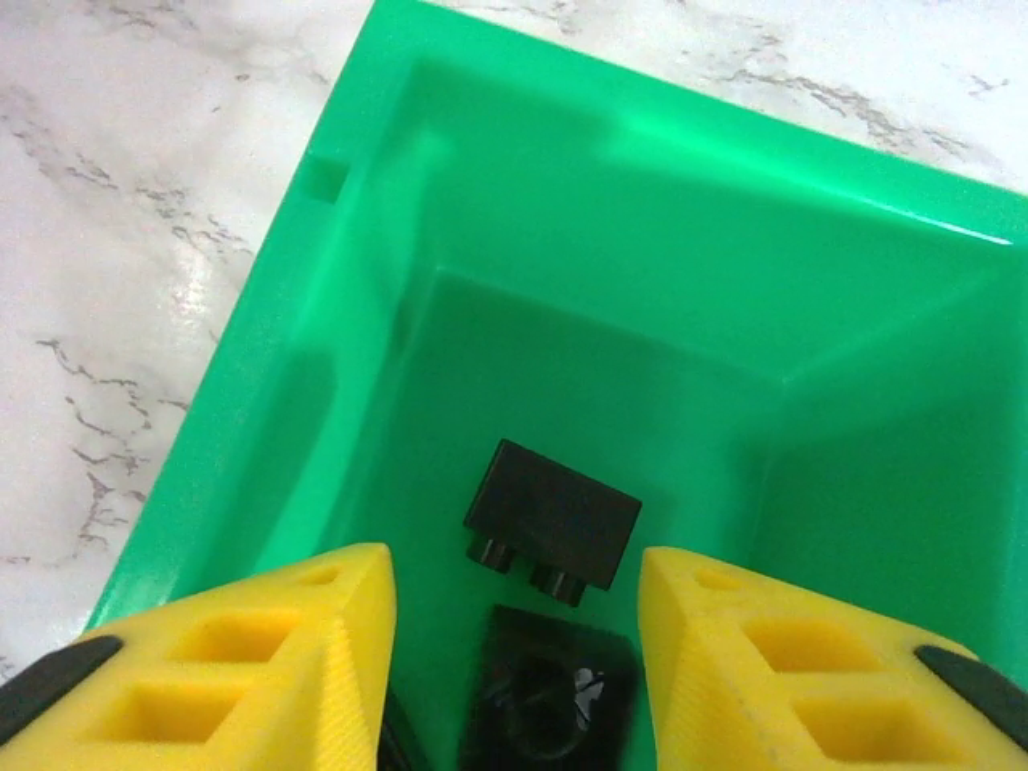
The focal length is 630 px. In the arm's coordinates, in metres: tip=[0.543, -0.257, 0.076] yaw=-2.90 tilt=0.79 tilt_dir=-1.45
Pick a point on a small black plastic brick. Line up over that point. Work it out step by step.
Small black plastic brick: at (553, 522)
Spot straight below the gripper: (499, 572)
Error right in the picture: about 0.011 m
Error up in the picture: about 0.010 m
Picture right, in the arm's axes = (cos(yaw), sin(yaw)) = (cos(-2.90), sin(-2.90)) = (-0.971, -0.239)
Picture up, in the arm's axes = (-sin(yaw), cos(yaw)) = (0.239, -0.971)
Move = error right * picture right + error up * picture up = 0.011 * (-0.971, -0.239) + 0.010 * (0.239, -0.971) = (-0.008, -0.012) m
Target = tip + move = (0.543, -0.257) + (-0.008, -0.012) = (0.535, -0.269) m
Distance to move = sqrt((-0.008)^2 + (-0.012)^2) = 0.014 m
Lined up before the move (within 0.02 m)? 0.014 < 0.02, so yes
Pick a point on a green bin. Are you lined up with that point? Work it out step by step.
Green bin: at (289, 371)
Spot straight below the gripper: (499, 572)
Error right in the picture: about -0.034 m
Error up in the picture: about 0.027 m
Picture right, in the arm's axes = (cos(yaw), sin(yaw)) = (cos(-2.90), sin(-2.90)) = (-0.971, -0.239)
Picture up, in the arm's axes = (-sin(yaw), cos(yaw)) = (0.239, -0.971)
Move = error right * picture right + error up * picture up = -0.034 * (-0.971, -0.239) + 0.027 * (0.239, -0.971) = (0.039, -0.018) m
Target = tip + move = (0.543, -0.257) + (0.039, -0.018) = (0.582, -0.275) m
Distance to move = sqrt(0.039^2 + (-0.018)^2) = 0.043 m
Lined up (within 0.02 m)? 0.043 >= 0.02, so no
